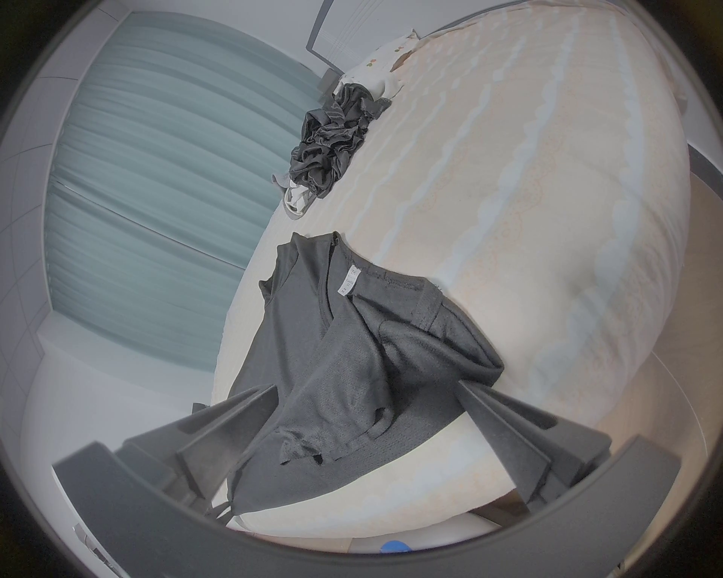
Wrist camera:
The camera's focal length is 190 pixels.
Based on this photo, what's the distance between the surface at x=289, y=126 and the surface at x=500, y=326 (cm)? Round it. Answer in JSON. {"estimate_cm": 177}
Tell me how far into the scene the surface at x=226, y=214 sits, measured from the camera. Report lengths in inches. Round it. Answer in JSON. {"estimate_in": 52}
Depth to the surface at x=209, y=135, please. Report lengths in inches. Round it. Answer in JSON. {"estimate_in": 37}
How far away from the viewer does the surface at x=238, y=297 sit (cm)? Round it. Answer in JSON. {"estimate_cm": 107}
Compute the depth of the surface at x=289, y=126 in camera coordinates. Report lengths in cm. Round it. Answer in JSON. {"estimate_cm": 116}
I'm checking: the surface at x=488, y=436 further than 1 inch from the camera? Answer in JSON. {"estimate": true}
